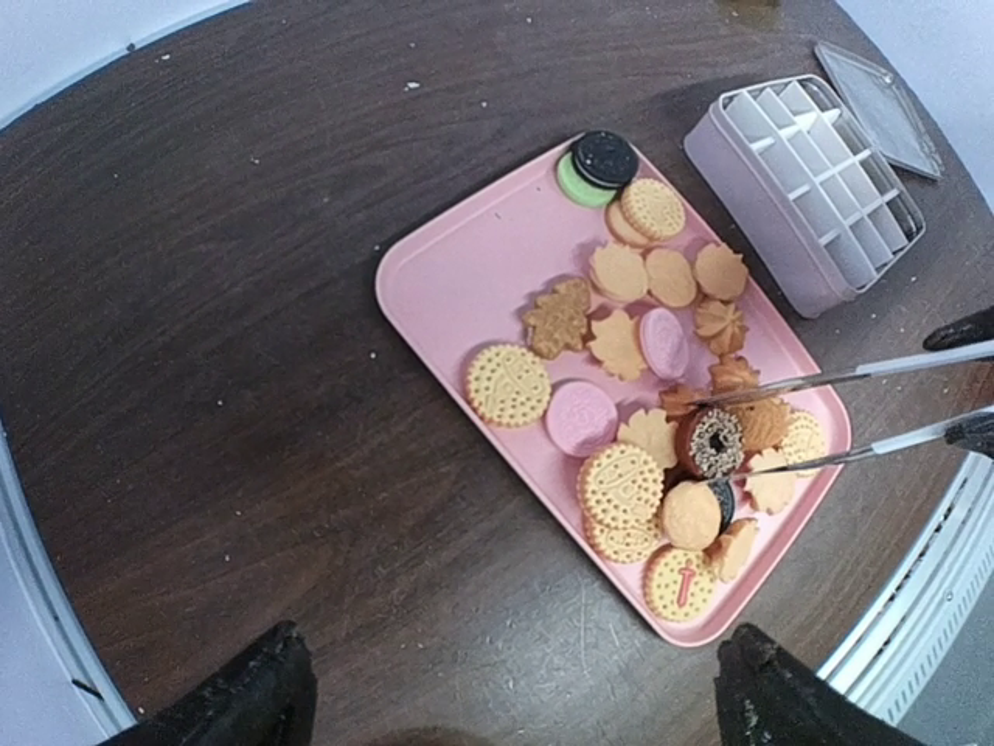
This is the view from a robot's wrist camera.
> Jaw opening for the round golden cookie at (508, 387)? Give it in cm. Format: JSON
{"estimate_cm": 4.7}
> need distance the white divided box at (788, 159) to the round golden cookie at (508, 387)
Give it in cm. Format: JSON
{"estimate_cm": 28.1}
